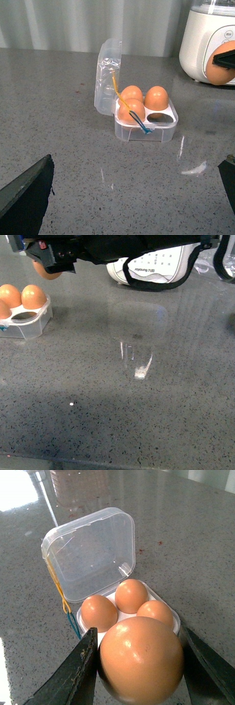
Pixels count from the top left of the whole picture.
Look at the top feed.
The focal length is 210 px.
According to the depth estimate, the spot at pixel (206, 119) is 0.396 meters from the camera.
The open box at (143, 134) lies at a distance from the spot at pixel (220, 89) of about 0.325 meters.
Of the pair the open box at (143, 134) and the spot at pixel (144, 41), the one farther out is the spot at pixel (144, 41).
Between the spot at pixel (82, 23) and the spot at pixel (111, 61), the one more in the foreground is the spot at pixel (111, 61).
